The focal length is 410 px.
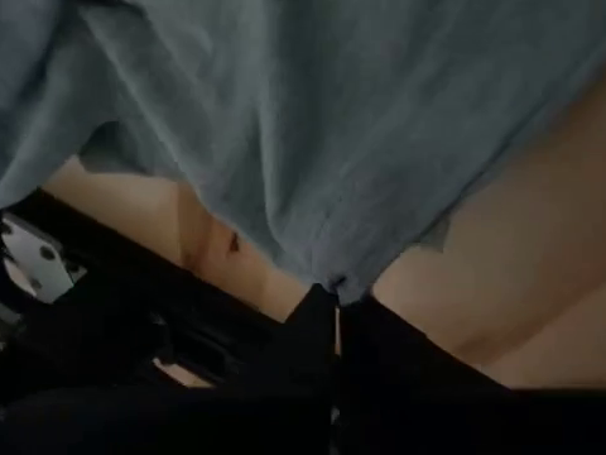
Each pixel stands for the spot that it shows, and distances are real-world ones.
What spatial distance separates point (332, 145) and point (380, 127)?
0.014 metres

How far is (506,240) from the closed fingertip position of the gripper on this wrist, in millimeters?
52

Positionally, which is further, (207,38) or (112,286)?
(112,286)

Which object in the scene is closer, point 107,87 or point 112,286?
point 107,87

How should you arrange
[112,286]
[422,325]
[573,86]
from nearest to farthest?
[573,86]
[422,325]
[112,286]

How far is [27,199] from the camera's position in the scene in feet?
0.733

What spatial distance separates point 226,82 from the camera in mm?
121

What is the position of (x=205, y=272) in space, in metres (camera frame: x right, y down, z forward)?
(-0.049, 0.023, 0.206)

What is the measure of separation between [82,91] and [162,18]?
3.9cm

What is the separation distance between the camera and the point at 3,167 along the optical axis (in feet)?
0.466

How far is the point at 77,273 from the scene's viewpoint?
208 mm

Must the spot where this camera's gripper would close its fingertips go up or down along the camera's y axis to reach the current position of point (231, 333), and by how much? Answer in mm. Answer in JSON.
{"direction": "down", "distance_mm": 30}

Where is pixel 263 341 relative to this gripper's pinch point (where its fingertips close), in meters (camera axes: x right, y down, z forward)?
(-0.029, 0.034, 0.084)

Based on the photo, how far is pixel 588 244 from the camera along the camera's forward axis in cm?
10.6

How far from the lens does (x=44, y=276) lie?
234mm

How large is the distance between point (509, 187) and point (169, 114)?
10.2 centimetres

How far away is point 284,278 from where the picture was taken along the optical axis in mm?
179

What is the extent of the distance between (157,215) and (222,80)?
0.094 metres

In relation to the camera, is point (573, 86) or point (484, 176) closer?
point (573, 86)

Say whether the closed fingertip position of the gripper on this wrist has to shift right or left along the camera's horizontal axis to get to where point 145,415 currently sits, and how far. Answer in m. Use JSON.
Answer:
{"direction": "left", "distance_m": 0.023}

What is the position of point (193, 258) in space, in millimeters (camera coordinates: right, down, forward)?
(-54, 15, 203)

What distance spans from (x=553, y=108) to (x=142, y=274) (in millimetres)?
184

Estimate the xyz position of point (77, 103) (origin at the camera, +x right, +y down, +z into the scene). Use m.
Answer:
(-0.075, -0.041, 0.136)

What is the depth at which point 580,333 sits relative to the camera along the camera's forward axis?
0.126 metres

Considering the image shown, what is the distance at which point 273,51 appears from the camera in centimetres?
10.2

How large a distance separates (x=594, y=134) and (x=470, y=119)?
2.6 cm

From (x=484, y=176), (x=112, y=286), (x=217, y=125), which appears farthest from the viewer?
(x=112, y=286)
